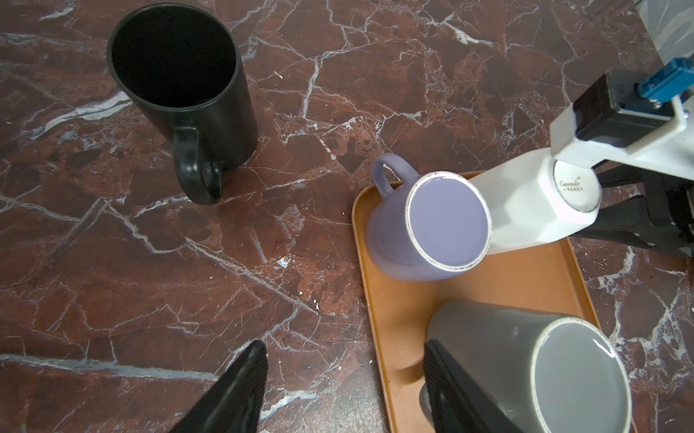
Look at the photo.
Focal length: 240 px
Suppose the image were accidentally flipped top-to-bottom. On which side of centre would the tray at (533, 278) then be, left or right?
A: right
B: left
A
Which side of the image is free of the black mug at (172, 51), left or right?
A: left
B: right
B
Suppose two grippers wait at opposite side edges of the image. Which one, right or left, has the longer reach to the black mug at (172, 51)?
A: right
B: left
A
